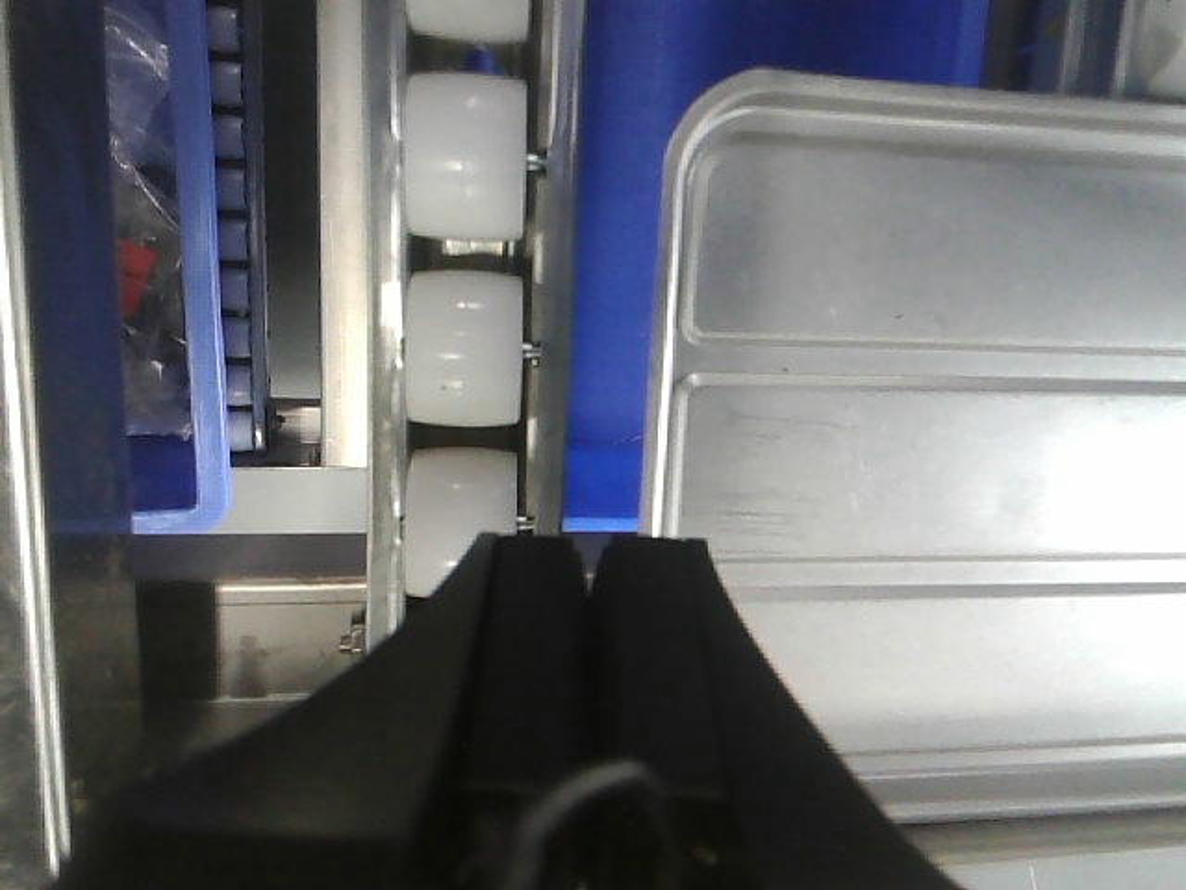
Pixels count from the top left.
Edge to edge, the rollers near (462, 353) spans 2.2 centimetres.
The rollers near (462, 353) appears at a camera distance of 17.8 centimetres.
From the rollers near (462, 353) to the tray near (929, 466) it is 9.4 centimetres.
